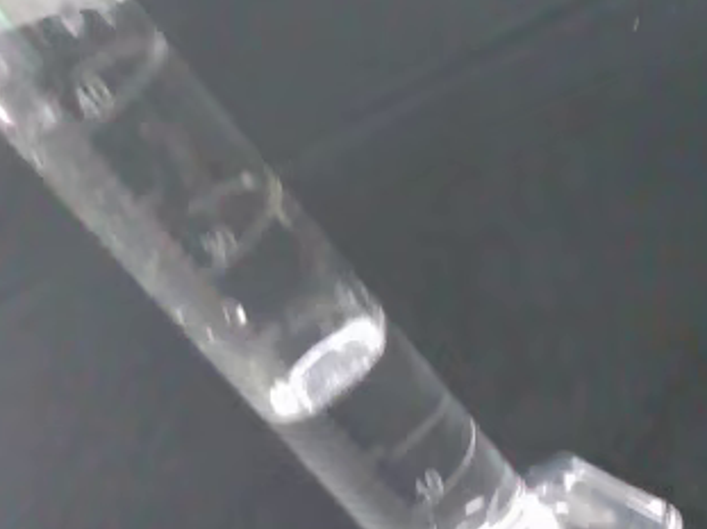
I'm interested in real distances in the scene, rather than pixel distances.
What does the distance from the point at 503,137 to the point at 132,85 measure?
219mm

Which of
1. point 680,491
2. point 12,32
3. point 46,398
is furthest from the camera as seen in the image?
point 46,398

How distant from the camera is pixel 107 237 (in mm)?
206

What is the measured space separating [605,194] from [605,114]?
0.037m

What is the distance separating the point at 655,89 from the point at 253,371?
19.0 cm

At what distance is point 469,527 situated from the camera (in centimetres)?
23.5

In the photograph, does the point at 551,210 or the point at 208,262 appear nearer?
the point at 208,262

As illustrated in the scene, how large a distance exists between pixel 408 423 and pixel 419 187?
7.36 inches

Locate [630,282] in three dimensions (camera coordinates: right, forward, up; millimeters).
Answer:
(62, 313, -4)

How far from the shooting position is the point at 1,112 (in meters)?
0.192

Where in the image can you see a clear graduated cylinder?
(201, 228)

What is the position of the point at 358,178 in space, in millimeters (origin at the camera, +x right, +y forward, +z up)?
(1, 432, 27)

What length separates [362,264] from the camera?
15.37 inches

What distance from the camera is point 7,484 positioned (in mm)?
416

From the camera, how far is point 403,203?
15.87 inches

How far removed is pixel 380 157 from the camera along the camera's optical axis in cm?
43.3

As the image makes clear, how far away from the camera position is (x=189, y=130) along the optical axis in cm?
19.8

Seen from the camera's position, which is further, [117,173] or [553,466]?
[553,466]
